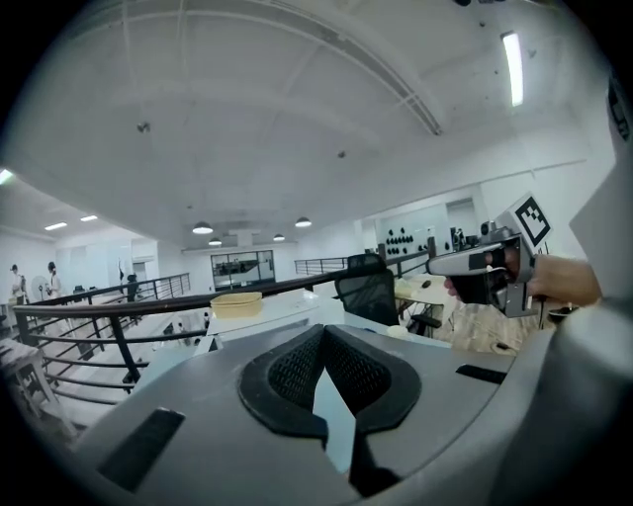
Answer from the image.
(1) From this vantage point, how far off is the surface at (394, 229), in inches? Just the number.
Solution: 201.8
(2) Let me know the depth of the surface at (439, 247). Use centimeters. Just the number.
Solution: 401.3
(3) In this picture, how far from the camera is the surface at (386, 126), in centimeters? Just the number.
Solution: 232.6
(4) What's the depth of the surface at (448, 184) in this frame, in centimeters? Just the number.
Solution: 227.9
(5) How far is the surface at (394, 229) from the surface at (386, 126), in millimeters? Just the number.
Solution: 3561
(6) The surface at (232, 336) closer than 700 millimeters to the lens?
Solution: Yes.
